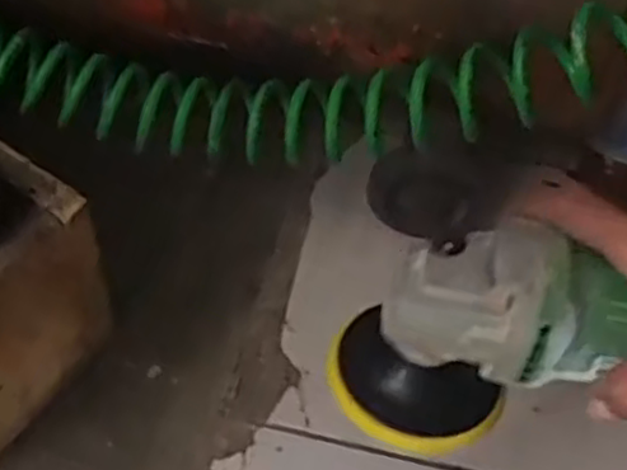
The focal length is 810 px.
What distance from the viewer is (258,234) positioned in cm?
64.8

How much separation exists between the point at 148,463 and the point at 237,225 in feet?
0.625

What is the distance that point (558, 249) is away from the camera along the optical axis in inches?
14.55

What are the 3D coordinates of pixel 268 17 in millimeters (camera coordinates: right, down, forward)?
(-30, -146, 540)

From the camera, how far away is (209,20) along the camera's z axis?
54.9cm

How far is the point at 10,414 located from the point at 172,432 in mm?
117

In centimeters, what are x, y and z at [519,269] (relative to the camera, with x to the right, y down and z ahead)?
(9.2, 1.5, 36.9)

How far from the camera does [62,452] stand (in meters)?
0.573

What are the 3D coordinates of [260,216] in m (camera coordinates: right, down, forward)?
(-0.043, -0.015, 0.649)

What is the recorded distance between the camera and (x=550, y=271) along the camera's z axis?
36.1cm

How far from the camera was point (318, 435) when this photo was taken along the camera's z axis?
1.871 ft

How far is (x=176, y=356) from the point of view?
61.2 cm

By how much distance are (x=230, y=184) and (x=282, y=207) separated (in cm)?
4.6

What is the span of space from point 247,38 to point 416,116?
0.435 ft

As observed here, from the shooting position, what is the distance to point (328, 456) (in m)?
0.564

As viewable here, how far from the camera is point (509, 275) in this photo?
36.9 cm
